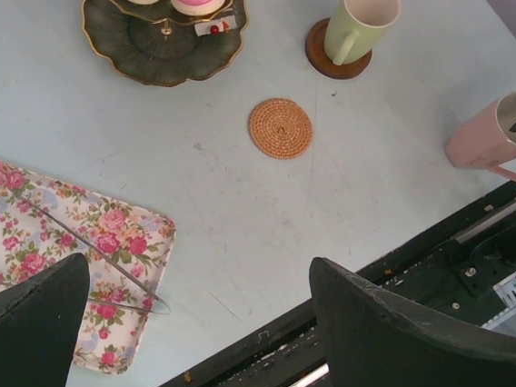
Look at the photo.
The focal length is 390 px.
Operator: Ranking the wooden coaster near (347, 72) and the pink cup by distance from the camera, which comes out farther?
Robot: wooden coaster
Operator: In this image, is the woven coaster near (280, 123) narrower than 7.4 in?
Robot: yes
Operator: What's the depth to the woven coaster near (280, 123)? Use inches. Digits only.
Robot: 23.3
